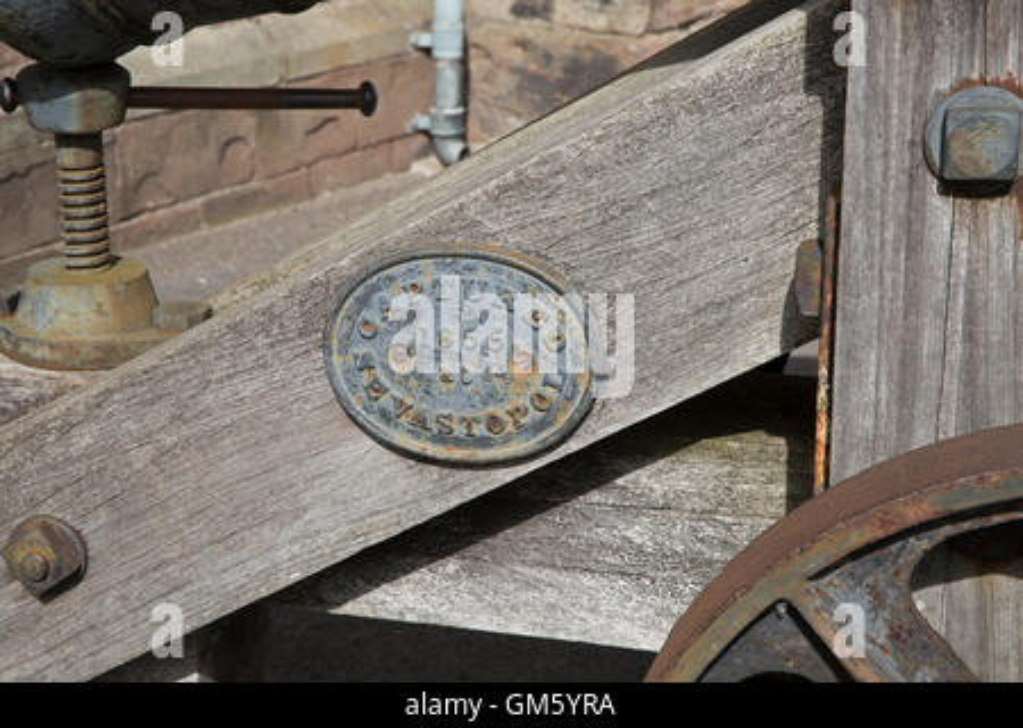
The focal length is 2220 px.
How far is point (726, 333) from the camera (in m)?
1.591
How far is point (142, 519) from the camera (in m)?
1.665
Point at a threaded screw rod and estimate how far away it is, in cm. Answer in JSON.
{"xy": [82, 201], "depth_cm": 181.2}
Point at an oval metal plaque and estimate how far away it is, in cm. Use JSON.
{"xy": [460, 356], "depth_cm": 159.2}
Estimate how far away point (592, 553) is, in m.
1.725
